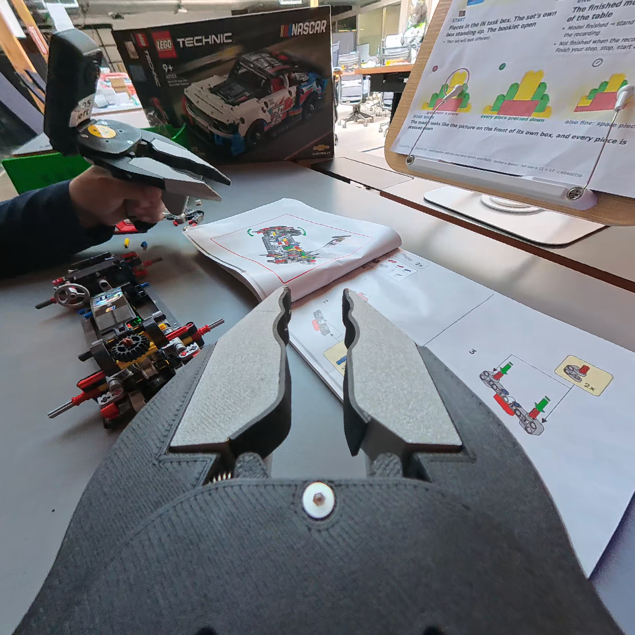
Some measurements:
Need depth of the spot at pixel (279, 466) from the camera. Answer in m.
0.16 meters

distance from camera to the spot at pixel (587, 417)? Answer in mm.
172 millimeters

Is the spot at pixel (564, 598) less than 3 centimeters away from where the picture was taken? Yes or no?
No

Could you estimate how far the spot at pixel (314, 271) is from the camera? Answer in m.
0.28 meters

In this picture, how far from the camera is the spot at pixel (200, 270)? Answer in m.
0.34 meters

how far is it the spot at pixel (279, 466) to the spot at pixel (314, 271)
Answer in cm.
18 centimeters

